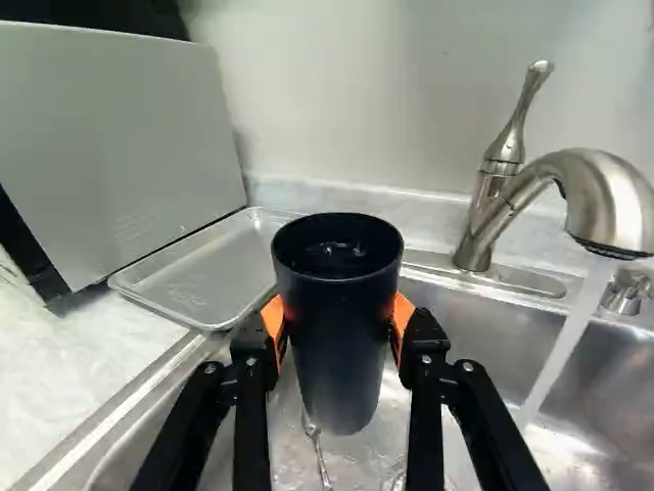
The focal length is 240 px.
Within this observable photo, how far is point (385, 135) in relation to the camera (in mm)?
449

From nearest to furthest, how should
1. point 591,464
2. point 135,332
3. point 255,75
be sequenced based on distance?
1. point 135,332
2. point 591,464
3. point 255,75

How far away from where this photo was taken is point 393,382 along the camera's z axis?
0.450 metres

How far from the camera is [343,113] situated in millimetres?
457

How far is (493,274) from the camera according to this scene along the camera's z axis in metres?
0.368

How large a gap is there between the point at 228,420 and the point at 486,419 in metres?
0.291

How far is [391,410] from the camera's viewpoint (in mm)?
415

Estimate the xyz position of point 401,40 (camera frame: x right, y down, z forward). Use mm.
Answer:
(100, -333, 373)

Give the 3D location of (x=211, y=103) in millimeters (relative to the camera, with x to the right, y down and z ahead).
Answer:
(-225, -272, 435)

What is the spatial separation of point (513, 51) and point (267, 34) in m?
0.408

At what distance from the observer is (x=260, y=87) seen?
494 mm

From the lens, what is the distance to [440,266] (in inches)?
15.55

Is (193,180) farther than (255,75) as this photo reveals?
No

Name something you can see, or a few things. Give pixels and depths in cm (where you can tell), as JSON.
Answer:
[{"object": "metal tray", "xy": [199, 281], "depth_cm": 38.4}, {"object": "sink", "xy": [491, 343], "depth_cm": 38.1}, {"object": "worktop", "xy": [92, 363], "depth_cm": 26.1}, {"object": "faucet", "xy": [603, 199], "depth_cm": 14.2}, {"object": "dark cup", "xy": [339, 358]}]

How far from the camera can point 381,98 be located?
0.423 m

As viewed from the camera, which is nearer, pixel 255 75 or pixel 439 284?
pixel 439 284

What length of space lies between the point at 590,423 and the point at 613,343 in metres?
0.139

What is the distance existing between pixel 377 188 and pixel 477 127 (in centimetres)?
18.9
